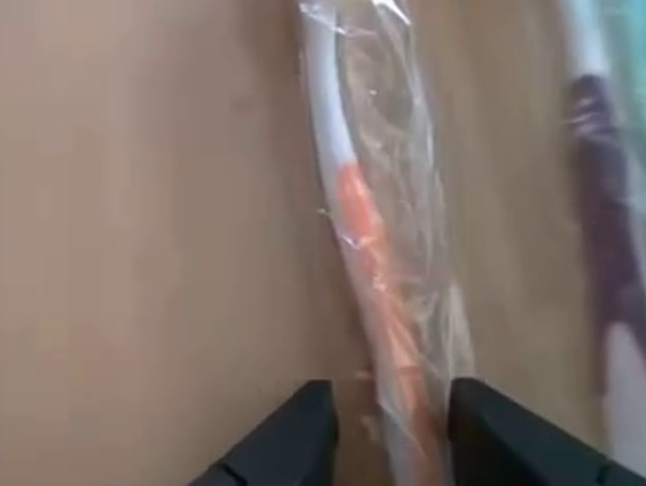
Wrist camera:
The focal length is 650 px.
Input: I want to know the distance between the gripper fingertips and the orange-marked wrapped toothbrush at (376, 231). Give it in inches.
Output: 1.2 inches
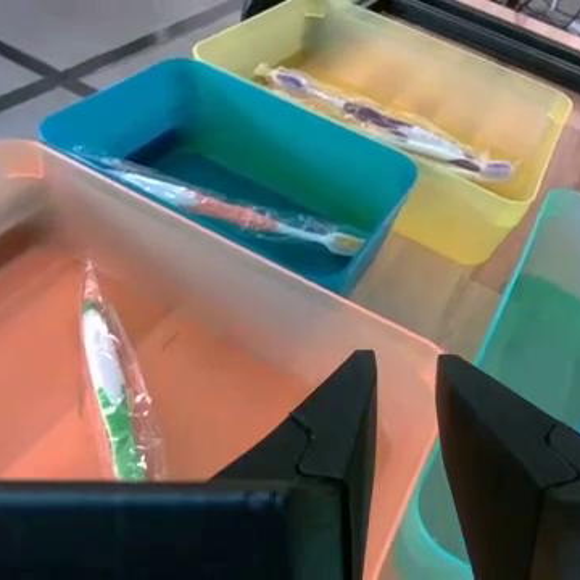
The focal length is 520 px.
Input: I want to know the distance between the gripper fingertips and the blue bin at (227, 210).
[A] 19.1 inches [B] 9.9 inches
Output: [B]
